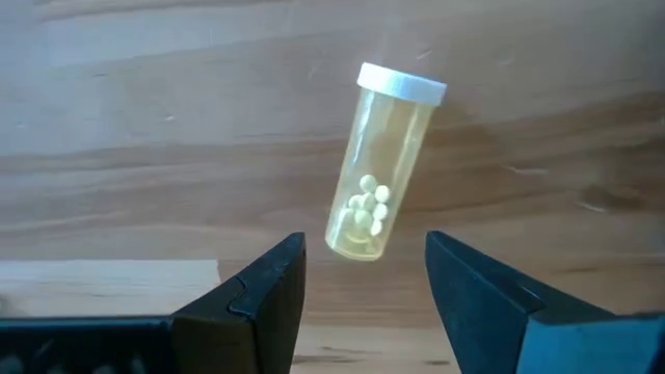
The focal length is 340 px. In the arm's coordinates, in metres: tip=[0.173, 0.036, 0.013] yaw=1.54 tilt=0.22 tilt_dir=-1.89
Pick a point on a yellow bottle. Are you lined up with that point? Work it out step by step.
Yellow bottle: at (378, 161)
Going straight down, the gripper lands at: (377, 226)
Gap right in the image ≈ -0.001 m
Gap up in the image ≈ 0.024 m
Image right, in the arm's axes = (cos(yaw), sin(yaw)) = (cos(1.54), sin(1.54)) = (0.031, 1.000)
Image up, in the arm's axes = (-sin(yaw), cos(yaw)) = (-1.000, 0.031)
Move = gap right × image right + gap up × image up = -0.001 × (0.031, 1.000) + 0.024 × (-1.000, 0.031) = (-0.024, 0.000) m
New position = tip + move = (0.173, 0.036) + (-0.024, 0.000) = (0.149, 0.036) m
Length of the move = √((-0.024)² + 0.000²) = 0.024 m
Lined up (within 0.02 m)? 0.024 ≥ 0.02, so no
